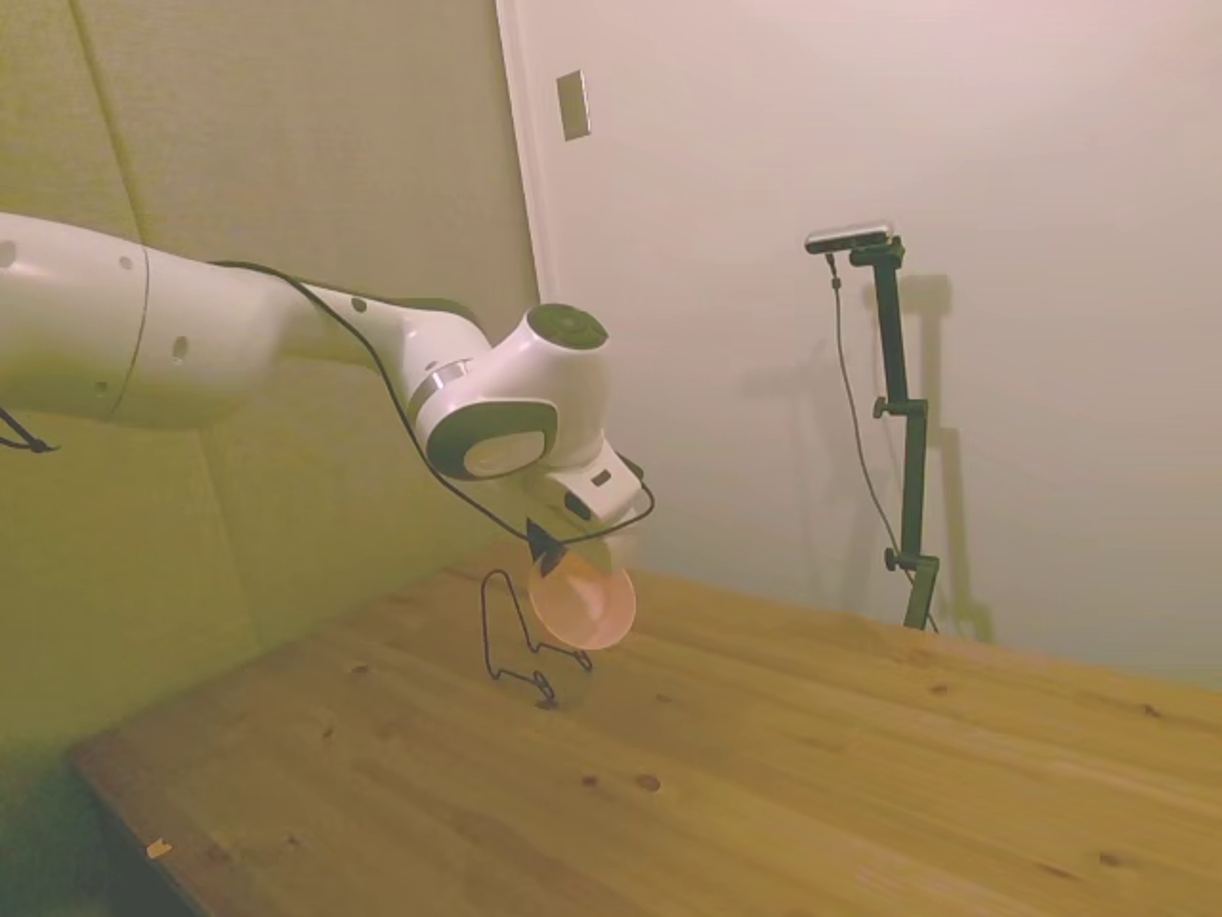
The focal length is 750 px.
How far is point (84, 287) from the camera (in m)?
0.397
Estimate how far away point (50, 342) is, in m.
0.390
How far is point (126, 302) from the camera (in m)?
0.410
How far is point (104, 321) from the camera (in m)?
0.402
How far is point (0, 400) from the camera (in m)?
0.396
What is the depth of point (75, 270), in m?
0.396
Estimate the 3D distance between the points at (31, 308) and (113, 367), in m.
0.046
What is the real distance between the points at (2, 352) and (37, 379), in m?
0.021
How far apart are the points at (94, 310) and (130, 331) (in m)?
0.019
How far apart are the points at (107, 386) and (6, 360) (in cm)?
4.6
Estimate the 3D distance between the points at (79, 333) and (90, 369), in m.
0.021
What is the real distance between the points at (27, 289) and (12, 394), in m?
0.058
